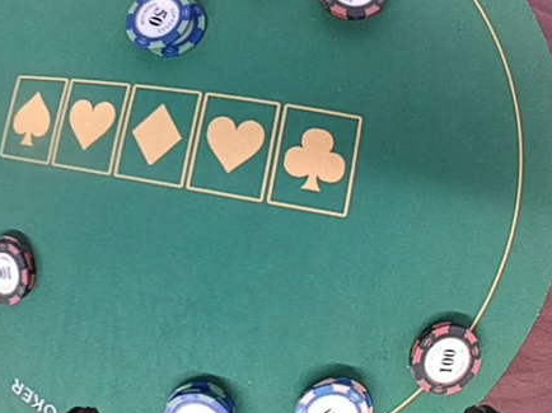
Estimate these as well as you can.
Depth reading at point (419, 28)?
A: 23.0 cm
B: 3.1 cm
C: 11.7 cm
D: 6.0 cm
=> A
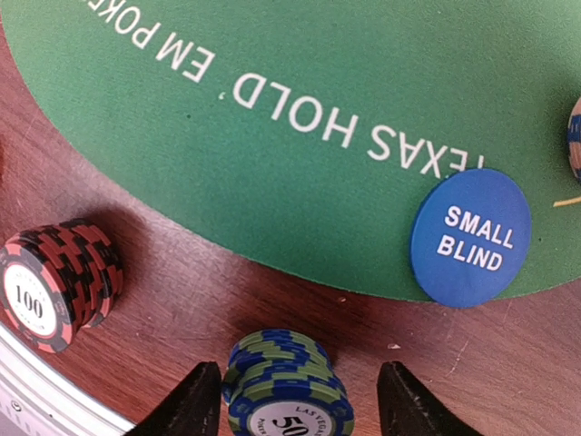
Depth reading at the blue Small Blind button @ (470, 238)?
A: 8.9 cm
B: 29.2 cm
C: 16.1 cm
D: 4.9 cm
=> A
